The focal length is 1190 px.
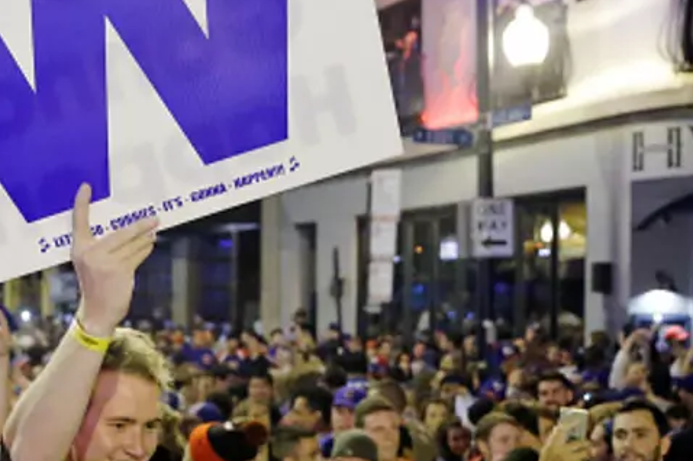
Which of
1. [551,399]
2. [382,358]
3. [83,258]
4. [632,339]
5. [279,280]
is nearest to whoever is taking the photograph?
[83,258]

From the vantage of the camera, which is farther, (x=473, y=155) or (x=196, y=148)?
(x=473, y=155)

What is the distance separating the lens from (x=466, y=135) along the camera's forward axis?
14754 millimetres

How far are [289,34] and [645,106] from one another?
16.7 m

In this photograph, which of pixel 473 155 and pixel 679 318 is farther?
pixel 473 155

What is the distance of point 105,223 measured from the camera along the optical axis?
300cm

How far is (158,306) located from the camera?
40.9 metres

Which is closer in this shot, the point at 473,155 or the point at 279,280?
the point at 473,155

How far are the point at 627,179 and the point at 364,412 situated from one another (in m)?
12.6

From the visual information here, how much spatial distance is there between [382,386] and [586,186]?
1199 cm

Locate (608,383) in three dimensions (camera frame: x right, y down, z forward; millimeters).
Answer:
(3008, 1772, 14111)

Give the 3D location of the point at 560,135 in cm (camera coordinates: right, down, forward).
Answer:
(376, -168, 2160)

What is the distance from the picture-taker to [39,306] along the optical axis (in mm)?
46030

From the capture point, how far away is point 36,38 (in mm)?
3112

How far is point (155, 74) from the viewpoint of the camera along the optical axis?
10.3ft

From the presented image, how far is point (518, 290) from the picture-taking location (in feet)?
75.4

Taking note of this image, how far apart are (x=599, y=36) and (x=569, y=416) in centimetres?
1668

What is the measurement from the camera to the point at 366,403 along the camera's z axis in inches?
318

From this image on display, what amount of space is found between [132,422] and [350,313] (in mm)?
26579

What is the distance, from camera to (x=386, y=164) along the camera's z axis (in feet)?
84.8

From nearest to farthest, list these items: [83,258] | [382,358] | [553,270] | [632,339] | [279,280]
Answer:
[83,258], [632,339], [382,358], [553,270], [279,280]

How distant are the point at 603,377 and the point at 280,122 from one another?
11880mm

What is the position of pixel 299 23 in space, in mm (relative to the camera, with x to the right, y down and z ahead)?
(-129, -561, 3253)
